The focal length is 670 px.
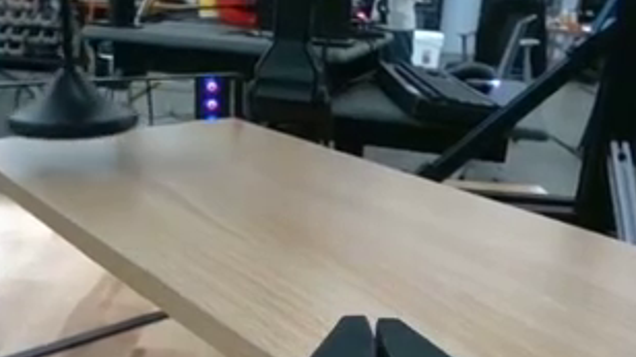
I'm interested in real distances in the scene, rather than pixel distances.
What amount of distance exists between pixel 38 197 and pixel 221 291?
0.117 metres

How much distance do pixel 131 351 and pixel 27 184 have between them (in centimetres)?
12.5

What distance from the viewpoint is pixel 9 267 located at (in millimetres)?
461

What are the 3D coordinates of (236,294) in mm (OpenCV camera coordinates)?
(-26, 37, 208)

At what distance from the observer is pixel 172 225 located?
261mm

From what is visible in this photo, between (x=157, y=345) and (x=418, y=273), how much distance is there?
206mm

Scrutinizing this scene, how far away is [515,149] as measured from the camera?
2.579ft

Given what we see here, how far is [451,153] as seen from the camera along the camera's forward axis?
705 millimetres

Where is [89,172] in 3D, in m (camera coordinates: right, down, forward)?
(-0.109, -0.003, 0.318)

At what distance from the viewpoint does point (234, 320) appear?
19.3cm

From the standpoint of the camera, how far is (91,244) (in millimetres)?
248

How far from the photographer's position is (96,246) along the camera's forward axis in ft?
0.805

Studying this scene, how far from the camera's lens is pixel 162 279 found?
21.6cm

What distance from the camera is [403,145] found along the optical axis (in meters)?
0.769

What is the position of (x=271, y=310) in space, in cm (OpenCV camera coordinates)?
(-1.4, 4.0, 20.0)
